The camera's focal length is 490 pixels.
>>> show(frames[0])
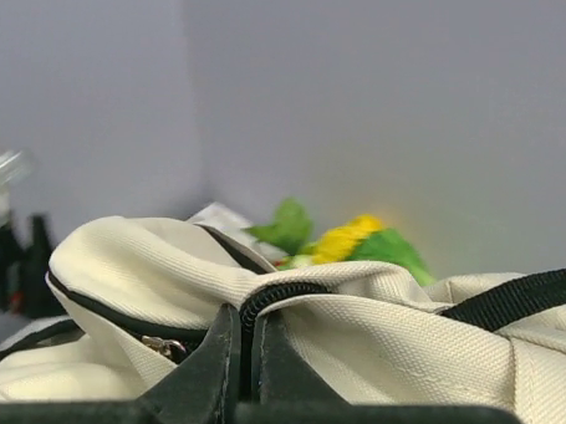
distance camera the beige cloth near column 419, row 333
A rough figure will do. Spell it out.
thirteen centimetres
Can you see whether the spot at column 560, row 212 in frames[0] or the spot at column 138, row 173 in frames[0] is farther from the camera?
the spot at column 138, row 173 in frames[0]
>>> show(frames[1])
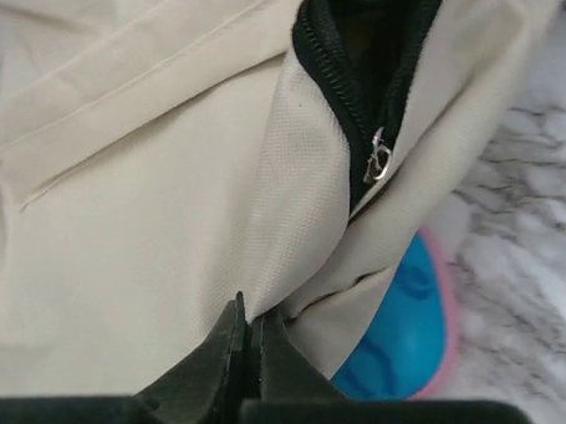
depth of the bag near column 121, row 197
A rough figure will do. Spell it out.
twenty-seven centimetres
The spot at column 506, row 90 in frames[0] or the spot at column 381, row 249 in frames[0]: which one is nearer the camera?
the spot at column 506, row 90 in frames[0]
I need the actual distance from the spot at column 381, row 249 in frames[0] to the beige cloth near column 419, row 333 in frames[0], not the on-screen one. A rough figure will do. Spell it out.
forty-eight centimetres
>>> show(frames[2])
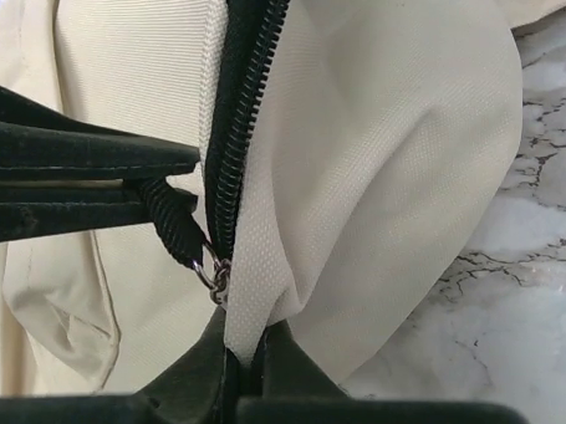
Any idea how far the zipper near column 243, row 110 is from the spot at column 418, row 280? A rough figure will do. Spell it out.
nine centimetres
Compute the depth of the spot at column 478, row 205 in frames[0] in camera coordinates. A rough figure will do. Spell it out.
sixty centimetres
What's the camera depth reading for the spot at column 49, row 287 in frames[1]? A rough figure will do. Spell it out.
twenty-eight centimetres
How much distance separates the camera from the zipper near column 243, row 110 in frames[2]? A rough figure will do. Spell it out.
ten centimetres
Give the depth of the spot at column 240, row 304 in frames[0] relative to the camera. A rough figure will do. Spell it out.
fourteen centimetres
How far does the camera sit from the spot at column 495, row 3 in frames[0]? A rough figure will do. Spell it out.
forty-seven centimetres
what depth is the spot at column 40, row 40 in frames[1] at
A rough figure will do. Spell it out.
thirty-one centimetres
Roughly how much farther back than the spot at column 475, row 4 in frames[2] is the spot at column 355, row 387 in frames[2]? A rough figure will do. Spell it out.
six centimetres
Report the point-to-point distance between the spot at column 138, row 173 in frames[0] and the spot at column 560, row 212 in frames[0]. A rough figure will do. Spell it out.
sixty-four centimetres
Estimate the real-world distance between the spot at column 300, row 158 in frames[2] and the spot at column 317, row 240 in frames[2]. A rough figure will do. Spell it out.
two centimetres
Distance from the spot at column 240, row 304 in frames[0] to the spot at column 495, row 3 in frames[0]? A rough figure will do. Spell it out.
forty-five centimetres
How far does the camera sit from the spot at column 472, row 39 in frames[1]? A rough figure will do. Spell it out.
seventeen centimetres
